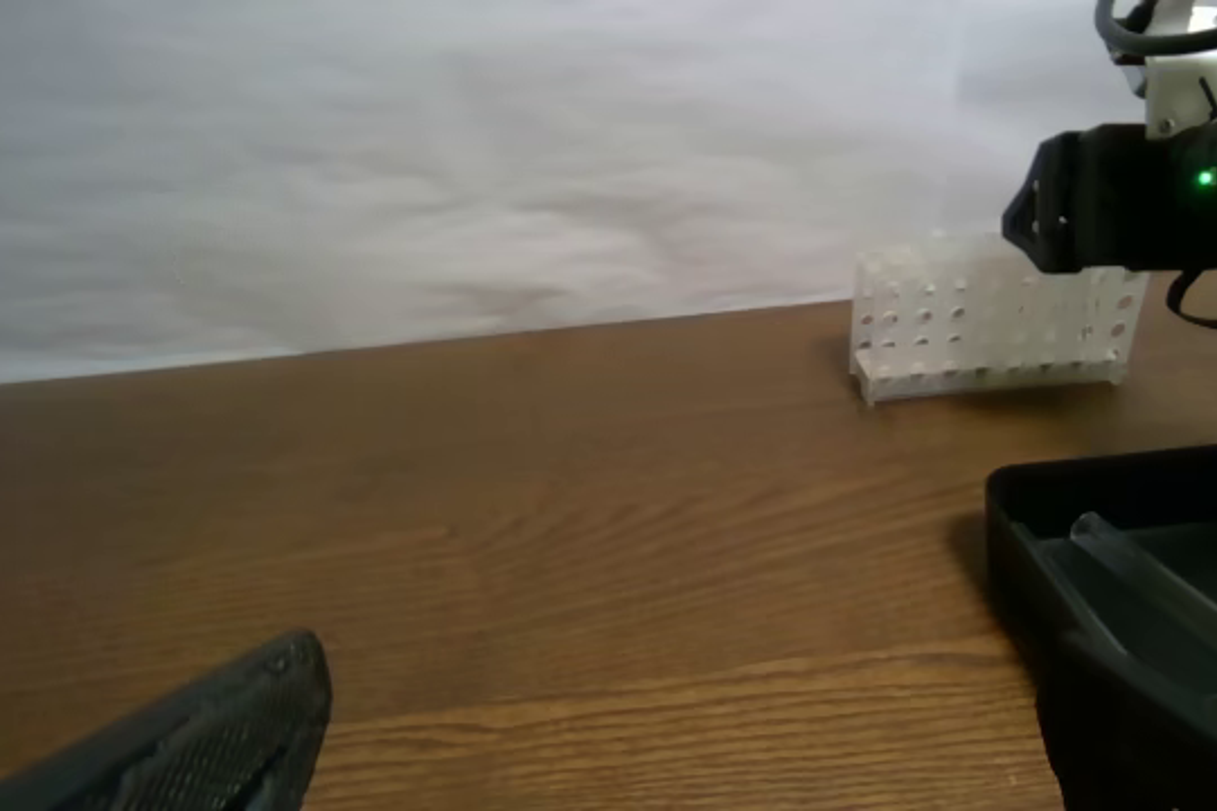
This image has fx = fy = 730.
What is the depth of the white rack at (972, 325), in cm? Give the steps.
Physical size ≈ 18.1 cm
Edges: (853, 324), (1140, 300)
Size in pixels = sqrt((1140 - 853)^2 + (324 - 300)^2) = 288 px
Depth = focal length * physical size / size in pixels = 730 * 18.1 / 288 = 45.9 cm
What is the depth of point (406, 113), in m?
0.540
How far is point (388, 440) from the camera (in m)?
0.493
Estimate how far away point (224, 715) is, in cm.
7.9
